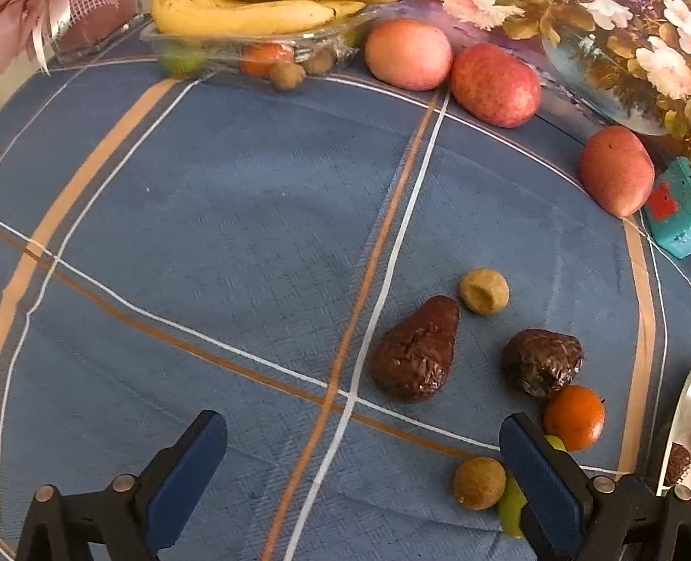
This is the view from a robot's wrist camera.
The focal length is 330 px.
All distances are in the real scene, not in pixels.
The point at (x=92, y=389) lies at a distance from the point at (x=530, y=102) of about 338 mm.
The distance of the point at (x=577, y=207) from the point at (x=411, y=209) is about 143 mm.
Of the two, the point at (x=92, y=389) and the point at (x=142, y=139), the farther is the point at (x=142, y=139).
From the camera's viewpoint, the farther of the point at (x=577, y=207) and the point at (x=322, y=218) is the point at (x=577, y=207).
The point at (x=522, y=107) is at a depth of 201 mm.
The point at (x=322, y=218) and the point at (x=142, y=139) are 151 mm apart.
